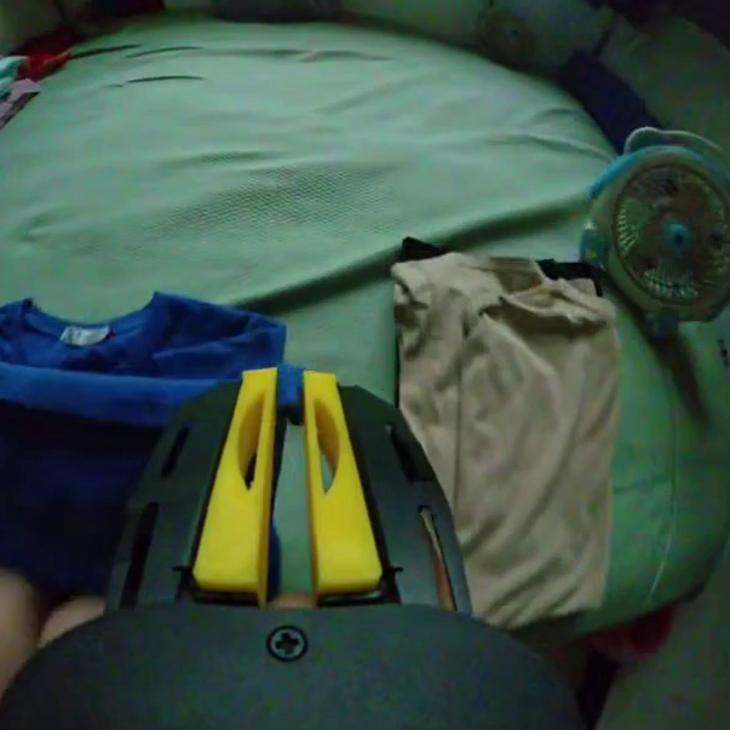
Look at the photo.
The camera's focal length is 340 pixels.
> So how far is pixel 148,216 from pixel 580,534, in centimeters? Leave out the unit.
63.4
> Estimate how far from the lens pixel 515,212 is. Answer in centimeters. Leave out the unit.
45.6
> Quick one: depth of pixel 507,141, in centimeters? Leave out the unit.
60.3
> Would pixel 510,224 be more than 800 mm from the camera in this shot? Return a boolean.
False
